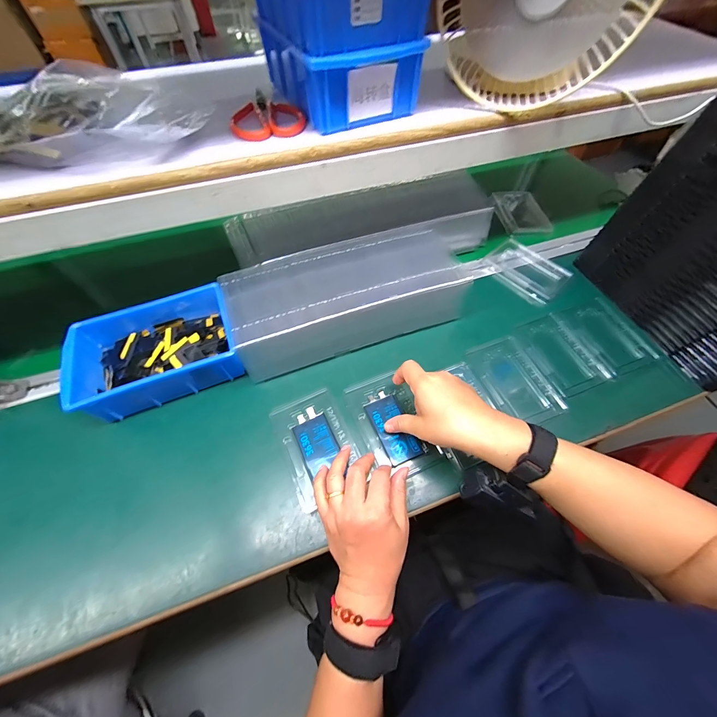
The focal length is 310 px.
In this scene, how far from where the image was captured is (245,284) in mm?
409

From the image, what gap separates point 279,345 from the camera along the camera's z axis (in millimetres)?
383

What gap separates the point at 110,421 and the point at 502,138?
0.613 m

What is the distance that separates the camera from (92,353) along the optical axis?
419 millimetres

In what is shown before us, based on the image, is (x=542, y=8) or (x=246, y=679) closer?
(x=542, y=8)

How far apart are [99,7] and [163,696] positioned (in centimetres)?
296.9

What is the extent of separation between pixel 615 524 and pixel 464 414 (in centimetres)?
15.0

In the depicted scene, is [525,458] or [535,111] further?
[535,111]

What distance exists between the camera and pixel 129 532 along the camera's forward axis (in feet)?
1.092

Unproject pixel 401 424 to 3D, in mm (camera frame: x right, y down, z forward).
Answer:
(50, 76, 357)

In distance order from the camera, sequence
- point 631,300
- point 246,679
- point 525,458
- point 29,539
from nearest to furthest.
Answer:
point 525,458, point 29,539, point 631,300, point 246,679

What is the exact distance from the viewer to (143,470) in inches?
14.49

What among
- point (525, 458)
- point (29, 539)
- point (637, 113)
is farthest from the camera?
point (637, 113)

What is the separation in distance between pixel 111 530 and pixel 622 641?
457mm

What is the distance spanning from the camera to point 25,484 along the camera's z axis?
13.60 inches

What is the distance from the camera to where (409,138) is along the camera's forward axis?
347 mm

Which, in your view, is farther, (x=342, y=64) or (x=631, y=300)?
(x=631, y=300)

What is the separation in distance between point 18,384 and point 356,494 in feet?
1.579

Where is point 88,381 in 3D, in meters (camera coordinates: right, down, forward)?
(-0.340, 0.029, 0.389)

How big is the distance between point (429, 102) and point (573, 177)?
52.3 cm

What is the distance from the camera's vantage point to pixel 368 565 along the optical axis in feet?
0.952

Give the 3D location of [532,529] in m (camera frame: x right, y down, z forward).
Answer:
(0.228, 0.224, 0.404)

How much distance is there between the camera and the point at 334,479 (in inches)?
12.71
